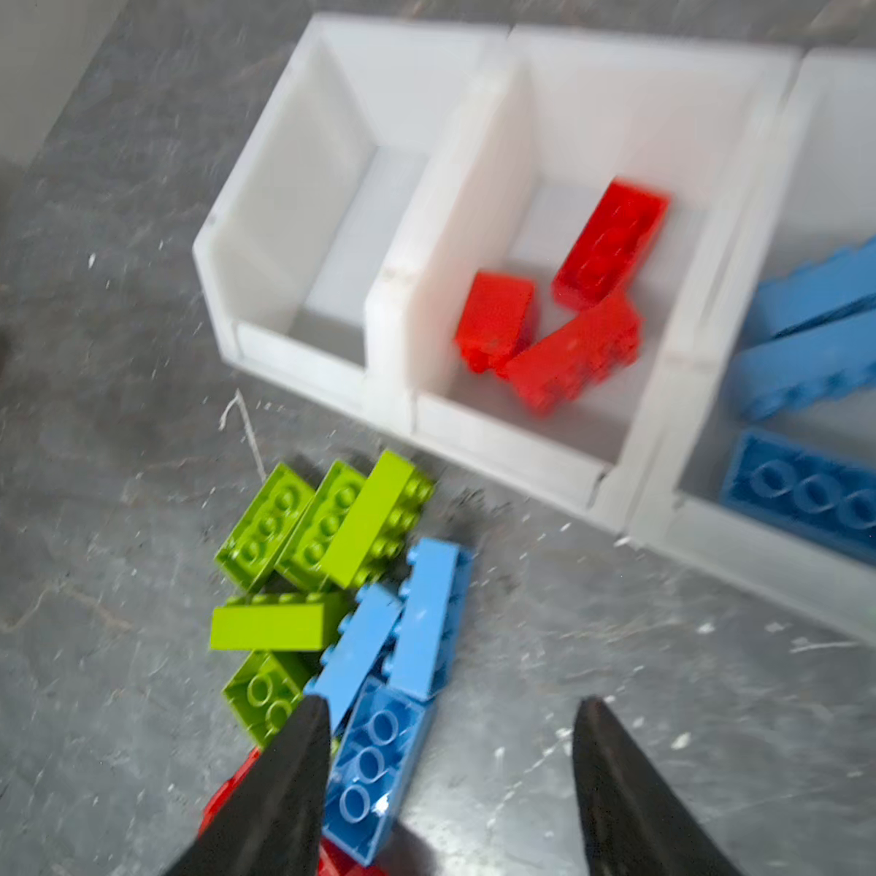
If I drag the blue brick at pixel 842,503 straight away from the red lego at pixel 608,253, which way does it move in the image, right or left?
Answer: right
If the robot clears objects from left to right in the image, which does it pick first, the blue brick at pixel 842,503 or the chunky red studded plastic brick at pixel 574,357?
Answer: the chunky red studded plastic brick
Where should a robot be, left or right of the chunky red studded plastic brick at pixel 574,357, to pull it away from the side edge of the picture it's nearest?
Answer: left
